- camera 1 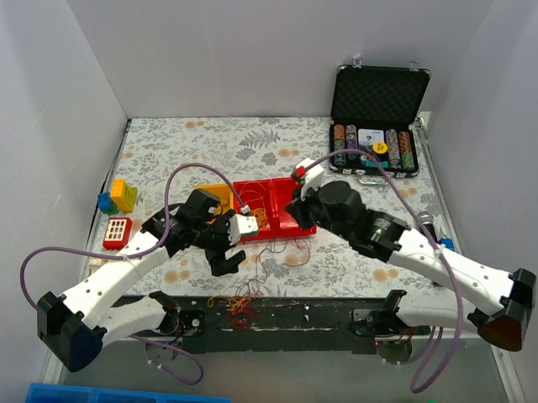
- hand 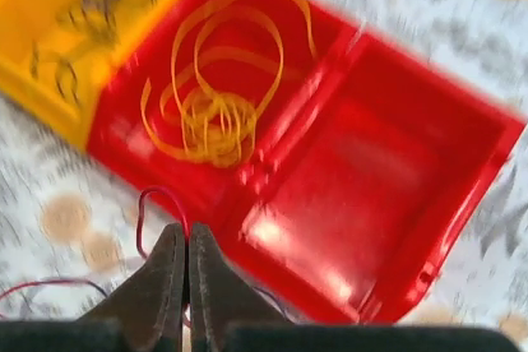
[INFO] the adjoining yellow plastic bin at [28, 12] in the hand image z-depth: 405 millimeters
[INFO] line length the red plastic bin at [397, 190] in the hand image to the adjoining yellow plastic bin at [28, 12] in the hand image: 325 millimeters
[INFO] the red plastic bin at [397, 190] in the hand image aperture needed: 117 millimeters
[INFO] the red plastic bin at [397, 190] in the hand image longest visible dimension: 179 millimeters
